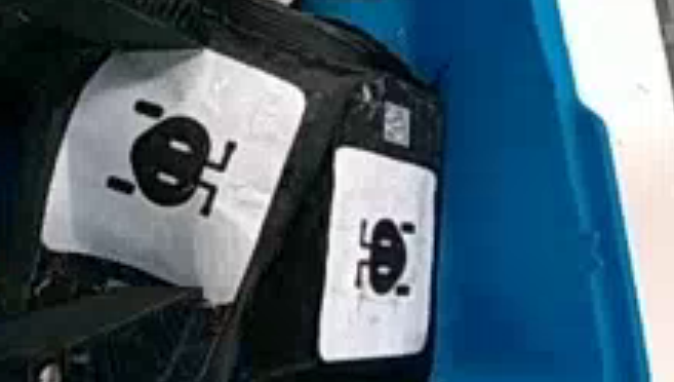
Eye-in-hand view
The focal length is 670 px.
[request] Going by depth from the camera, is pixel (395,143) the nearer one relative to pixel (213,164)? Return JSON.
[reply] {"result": false}
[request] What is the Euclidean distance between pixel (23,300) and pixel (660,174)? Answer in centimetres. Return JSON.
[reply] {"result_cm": 33.9}
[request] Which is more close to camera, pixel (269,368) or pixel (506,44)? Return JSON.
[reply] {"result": "pixel (269,368)"}
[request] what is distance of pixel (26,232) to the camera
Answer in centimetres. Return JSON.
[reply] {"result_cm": 18.4}
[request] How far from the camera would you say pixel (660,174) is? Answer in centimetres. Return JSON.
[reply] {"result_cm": 38.0}
